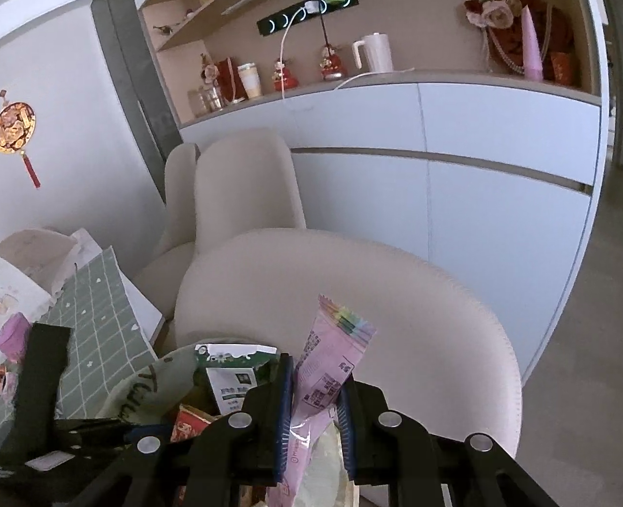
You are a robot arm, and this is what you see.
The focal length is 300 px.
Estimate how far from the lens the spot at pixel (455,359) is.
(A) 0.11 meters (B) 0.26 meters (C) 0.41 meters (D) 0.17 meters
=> D
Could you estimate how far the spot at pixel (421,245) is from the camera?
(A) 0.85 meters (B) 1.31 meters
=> A
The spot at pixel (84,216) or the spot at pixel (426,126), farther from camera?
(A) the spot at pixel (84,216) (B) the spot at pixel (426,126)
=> A
